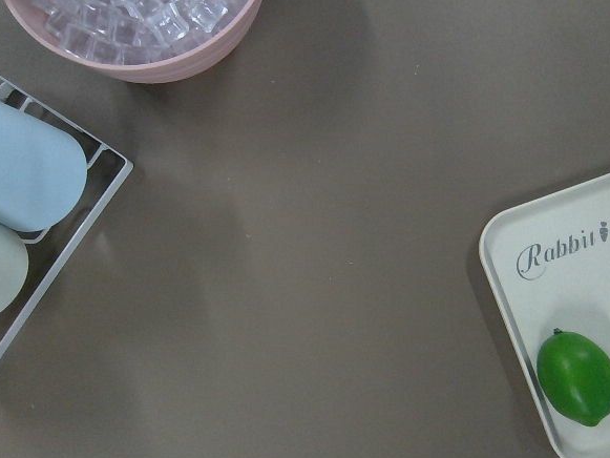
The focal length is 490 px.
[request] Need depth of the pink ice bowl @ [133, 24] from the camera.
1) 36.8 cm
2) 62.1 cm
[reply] 1
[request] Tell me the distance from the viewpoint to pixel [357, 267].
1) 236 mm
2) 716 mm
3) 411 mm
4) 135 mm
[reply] 3
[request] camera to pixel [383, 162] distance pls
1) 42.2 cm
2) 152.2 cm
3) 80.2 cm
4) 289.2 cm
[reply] 1
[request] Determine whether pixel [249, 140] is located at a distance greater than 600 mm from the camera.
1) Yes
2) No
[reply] 2
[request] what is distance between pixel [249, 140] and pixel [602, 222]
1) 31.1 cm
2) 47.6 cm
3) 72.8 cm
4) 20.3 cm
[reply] 1
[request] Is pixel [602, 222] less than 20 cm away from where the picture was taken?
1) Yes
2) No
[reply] 2
